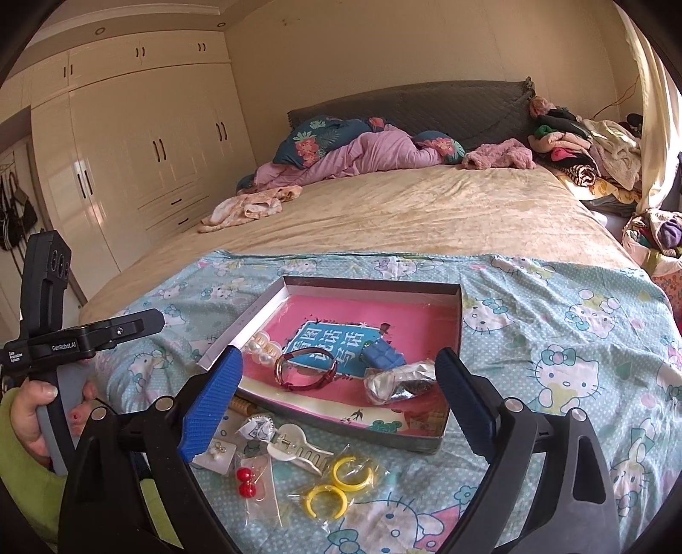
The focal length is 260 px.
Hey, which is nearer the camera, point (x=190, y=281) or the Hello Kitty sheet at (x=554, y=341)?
the Hello Kitty sheet at (x=554, y=341)
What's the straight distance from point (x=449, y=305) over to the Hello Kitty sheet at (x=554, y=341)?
about 16.4 cm
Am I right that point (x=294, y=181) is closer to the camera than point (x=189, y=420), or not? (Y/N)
N
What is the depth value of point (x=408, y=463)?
about 19.1 cm
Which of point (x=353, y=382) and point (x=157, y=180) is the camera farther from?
point (x=157, y=180)
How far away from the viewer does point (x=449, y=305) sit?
about 35.0 cm
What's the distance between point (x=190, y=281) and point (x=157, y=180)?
about 188.6 cm
